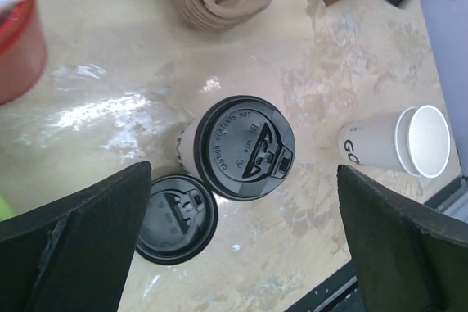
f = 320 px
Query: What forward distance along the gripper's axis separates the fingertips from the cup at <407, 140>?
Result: approximately 144 millimeters
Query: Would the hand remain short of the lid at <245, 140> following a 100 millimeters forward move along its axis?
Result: no
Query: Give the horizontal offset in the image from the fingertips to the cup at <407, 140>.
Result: 179 millimeters to the right
